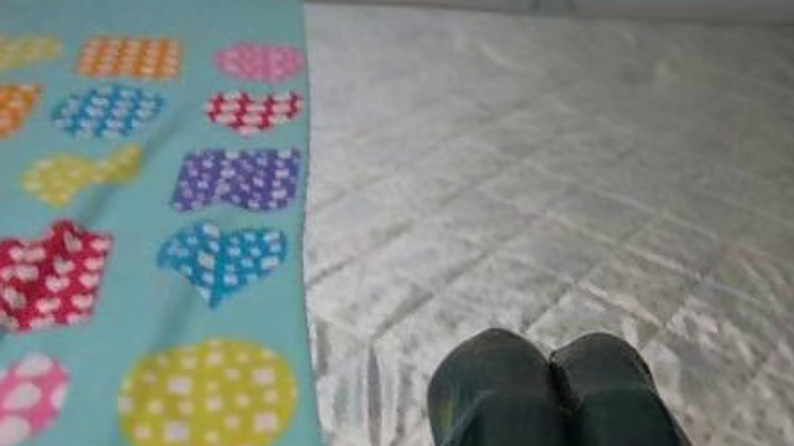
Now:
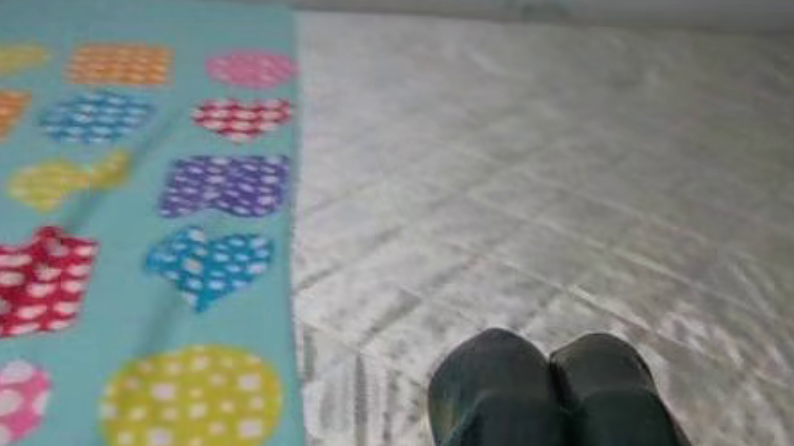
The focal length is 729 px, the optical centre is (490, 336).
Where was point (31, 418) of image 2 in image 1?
[50, 411]
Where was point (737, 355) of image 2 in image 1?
[747, 351]
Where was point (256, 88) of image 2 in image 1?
[266, 81]
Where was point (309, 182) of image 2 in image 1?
[320, 176]
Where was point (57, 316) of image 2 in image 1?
[74, 310]
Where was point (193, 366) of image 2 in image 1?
[208, 360]
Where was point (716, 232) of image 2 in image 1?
[726, 228]
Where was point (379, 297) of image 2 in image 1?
[391, 291]
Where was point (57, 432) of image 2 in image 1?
[76, 425]
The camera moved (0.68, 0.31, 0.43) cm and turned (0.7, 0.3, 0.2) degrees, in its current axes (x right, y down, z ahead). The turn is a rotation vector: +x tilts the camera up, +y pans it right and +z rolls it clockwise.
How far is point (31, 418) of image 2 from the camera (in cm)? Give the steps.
Same point in image 1: (50, 411)
Lens distortion: small
Corrected for the turn = (50, 411) rotated by (-0.7, -0.3, -0.2) degrees = (44, 422)
Disparity in x = 44 − 31 = 13 px
Pixels from centre = 44 − 490 = -446 px
Depth = (focal length × move right − pixels from centre × move ahead) ÷ disparity = (729 × 0.68 − (-446) × 0.43) ÷ 13 = (495.72 − (-191.78)) ÷ 13 = 687.5 ÷ 13 = 52.9 cm
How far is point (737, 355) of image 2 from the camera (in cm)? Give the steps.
Same point in image 1: (747, 351)
Lens distortion: small
Corrected for the turn = (747, 351) rotated by (-0.7, -0.3, -0.2) degrees = (743, 359)
Disparity in x = 743 − 737 = 6 px, too small to triangulate
Estimated depth ≈ 66.8 cm
